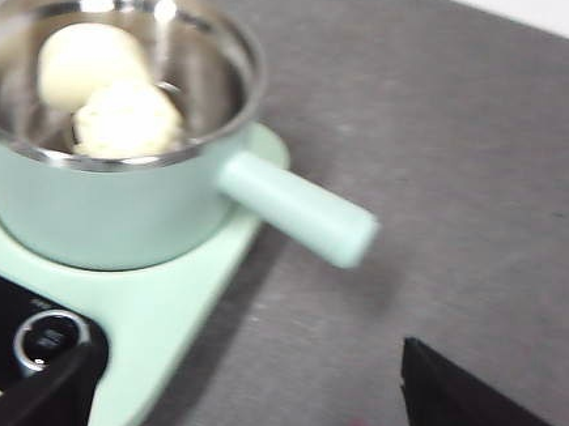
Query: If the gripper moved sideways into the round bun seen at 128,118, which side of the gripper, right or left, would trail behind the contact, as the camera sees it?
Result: right
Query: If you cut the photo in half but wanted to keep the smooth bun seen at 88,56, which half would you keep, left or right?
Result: left
